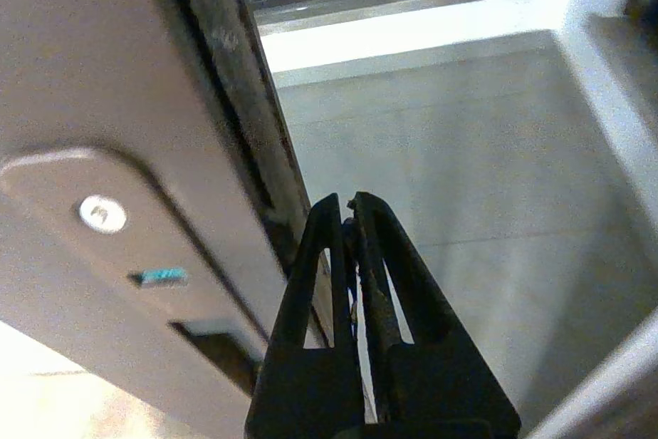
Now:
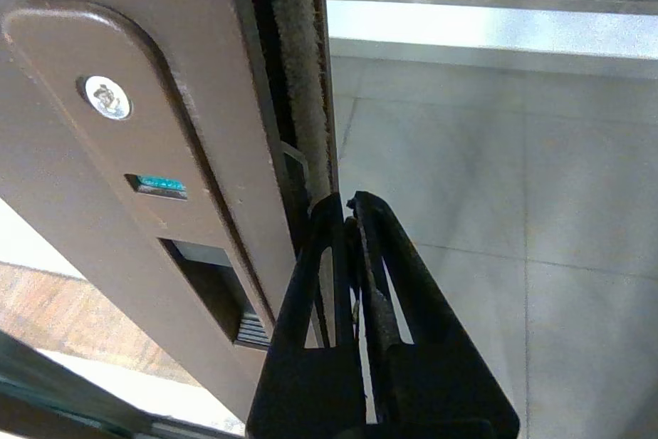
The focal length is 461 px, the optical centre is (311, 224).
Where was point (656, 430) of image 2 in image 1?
[561, 371]
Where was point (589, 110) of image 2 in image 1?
[453, 94]
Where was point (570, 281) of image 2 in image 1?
[463, 255]
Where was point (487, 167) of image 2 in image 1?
[372, 168]
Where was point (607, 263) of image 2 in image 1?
[491, 229]
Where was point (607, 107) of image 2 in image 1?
[467, 89]
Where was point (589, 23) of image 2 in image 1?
[434, 18]
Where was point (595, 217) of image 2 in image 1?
[474, 189]
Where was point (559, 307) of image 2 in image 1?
[457, 281]
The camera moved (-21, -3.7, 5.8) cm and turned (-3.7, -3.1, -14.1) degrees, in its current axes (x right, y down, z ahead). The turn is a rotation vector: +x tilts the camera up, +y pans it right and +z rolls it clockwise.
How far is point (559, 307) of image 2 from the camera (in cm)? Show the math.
Match in image 1: (457, 281)
Lens distortion: small
Without the rotation = (457, 281) rotated by (3.7, 3.1, 14.1) degrees = (468, 289)
Parallax in x = 468 - 559 = -91 px
Pixels from centre = 468 - 311 = 157 px
Depth = (focal length · move right - pixels from centre · move ahead) / parallax = (461 · (-21) - 157 · 5.8) / (-91) = (-9681 - 910.6) / (-91) = -10591.6 / (-91) = 116.4 cm
